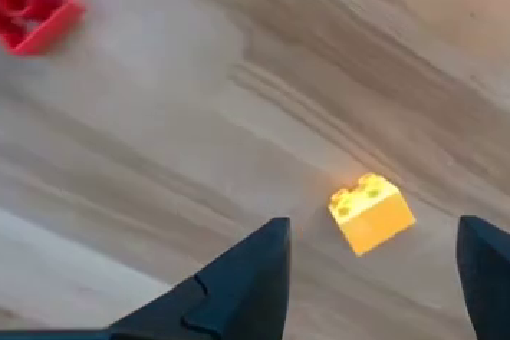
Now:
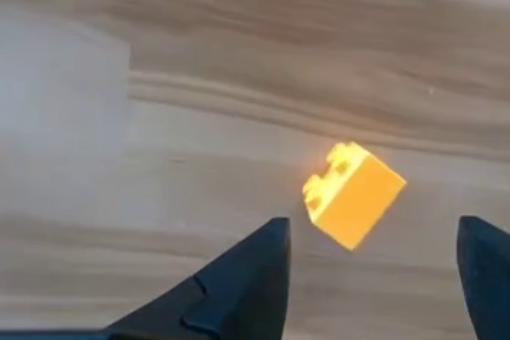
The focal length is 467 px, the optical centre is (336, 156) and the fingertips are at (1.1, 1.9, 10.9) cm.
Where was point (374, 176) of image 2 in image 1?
[395, 208]
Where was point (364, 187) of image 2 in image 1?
[385, 213]
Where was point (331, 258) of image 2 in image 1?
[337, 261]
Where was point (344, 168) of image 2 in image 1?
[375, 193]
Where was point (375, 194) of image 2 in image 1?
[391, 221]
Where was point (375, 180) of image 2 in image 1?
[395, 211]
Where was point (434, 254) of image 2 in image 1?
[414, 284]
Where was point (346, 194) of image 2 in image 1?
[371, 213]
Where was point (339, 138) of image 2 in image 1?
[372, 170]
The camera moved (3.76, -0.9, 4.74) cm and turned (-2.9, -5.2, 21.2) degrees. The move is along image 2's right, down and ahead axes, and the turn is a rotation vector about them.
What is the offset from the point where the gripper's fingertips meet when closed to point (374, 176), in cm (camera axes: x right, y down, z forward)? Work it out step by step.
Match in image 1: (395, 208)
Lens distortion: small
Without the rotation = (395, 208) rotated by (2.9, 5.2, -21.2) degrees = (448, 152)
Parallax in x = 448 - 374 = 74 px
Pixels from centre = 448 - 336 = 112 px
Depth = (focal length * move right - pixels from centre * move ahead) / parallax = (467 * 3.76 - 112 * 4.74) / 74 = (1755.92 - 530.88) / 74 = 1225.04 / 74 = 16.6 cm
Right of the camera = (x - centre x) * depth / focal length = (374 - 336) * 16.6 / 467 = 1.4 cm
Down from the camera = (y - centre y) * depth / focal length = (176 - 156) * 16.6 / 467 = 0.7 cm
Offset = (right, down, depth) - fingertips = (1.4, 0.7, 16.6) - (1.1, 1.9, 10.9) = (0.3, -1.2, 5.7) cm
Would the fingertips close on that exact spot? no
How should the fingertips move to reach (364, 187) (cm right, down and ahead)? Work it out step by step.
Match in image 1: (385, 213)
Lens distortion: small
Without the rotation = (385, 213) rotated by (2.9, 5.2, -21.2) degrees = (440, 161)
Parallax in x = 440 - 364 = 76 px
Pixels from centre = 440 - 336 = 104 px
Depth = (focal length * move right - pixels from centre * move ahead) / parallax = (467 * 3.76 - 104 * 4.74) / 76 = (1755.92 - 492.96) / 76 = 1262.96 / 76 = 16.6 cm
Right of the camera = (x - centre x) * depth / focal length = (364 - 336) * 16.6 / 467 = 1.0 cm
Down from the camera = (y - centre y) * depth / focal length = (187 - 156) * 16.6 / 467 = 1.1 cm
Offset = (right, down, depth) - fingertips = (1.0, 1.1, 16.6) - (1.1, 1.9, 10.9) = (-0.1, -0.8, 5.7) cm
Would the fingertips close on that exact spot? no
